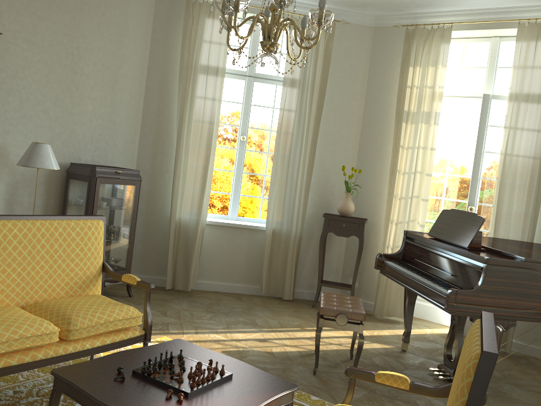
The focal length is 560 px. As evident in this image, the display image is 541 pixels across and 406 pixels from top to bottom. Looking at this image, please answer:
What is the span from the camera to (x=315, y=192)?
700 cm

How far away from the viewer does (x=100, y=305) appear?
3.59 m

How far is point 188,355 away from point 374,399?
168cm

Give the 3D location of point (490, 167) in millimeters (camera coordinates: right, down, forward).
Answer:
(2427, -391, 6190)

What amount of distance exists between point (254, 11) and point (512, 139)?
10.8 feet

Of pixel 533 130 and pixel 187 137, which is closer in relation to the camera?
pixel 533 130

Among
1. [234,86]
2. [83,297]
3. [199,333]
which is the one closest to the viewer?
[83,297]

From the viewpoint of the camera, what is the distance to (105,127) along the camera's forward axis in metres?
6.20

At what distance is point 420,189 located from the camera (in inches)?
253

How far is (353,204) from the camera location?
6715 mm

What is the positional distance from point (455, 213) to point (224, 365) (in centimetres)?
275

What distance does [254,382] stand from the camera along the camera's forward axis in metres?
2.88

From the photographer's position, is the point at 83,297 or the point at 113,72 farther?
the point at 113,72

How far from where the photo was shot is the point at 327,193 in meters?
7.02

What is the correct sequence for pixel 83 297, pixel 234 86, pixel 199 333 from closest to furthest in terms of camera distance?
pixel 83 297
pixel 199 333
pixel 234 86

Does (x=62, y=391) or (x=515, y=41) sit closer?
(x=62, y=391)

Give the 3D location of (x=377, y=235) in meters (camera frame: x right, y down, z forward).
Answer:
(1.30, 0.39, 6.87)

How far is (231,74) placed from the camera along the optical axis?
7051 mm

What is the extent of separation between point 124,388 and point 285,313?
377 cm

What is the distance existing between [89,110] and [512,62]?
451 centimetres

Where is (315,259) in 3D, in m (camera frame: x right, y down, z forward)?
(0.56, 0.71, 7.07)

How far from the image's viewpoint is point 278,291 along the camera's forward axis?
6.90 meters

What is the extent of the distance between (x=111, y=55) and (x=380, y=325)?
423 cm
